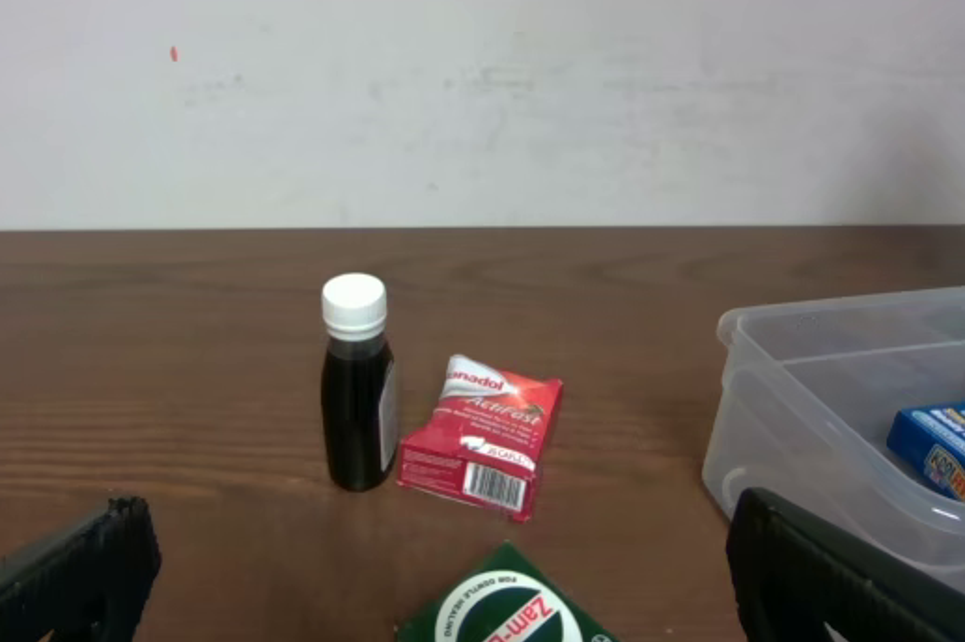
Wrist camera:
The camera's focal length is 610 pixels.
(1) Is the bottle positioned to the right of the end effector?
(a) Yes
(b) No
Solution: b
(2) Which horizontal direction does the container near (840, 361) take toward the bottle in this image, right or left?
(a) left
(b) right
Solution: a
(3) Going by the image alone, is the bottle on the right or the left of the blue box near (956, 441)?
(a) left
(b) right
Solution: a
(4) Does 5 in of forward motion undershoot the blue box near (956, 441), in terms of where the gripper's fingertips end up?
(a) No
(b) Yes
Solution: b
